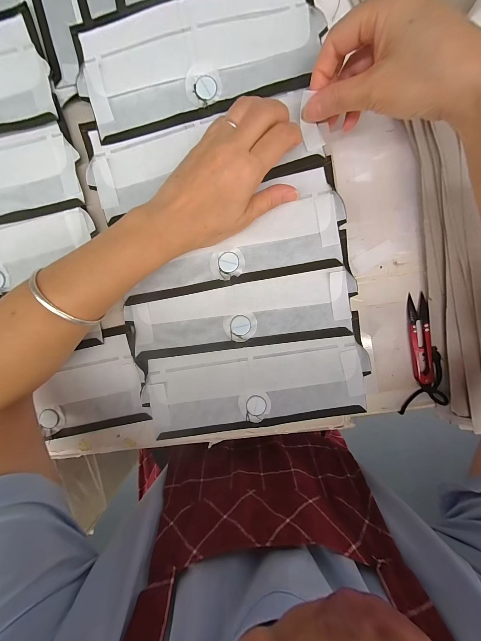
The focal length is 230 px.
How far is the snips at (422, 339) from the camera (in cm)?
26.2
